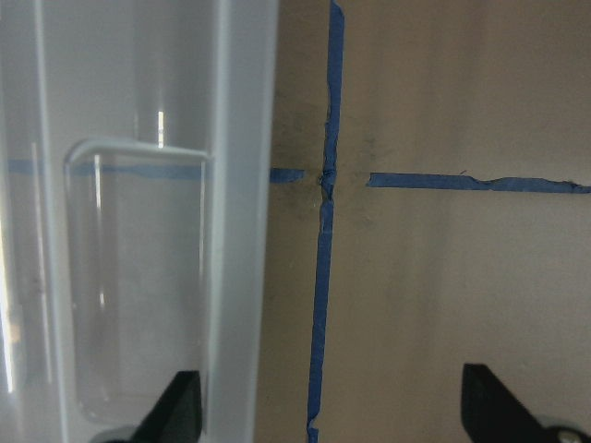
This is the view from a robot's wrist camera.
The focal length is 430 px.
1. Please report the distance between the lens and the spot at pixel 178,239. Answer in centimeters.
30.4 centimeters
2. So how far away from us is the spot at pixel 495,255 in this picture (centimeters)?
31.9 centimeters
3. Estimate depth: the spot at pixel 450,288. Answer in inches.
12.7 inches
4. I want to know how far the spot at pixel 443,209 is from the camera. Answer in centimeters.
31.0 centimeters
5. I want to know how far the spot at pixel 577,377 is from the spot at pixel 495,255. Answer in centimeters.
13.4 centimeters
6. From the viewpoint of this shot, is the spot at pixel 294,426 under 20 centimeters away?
no
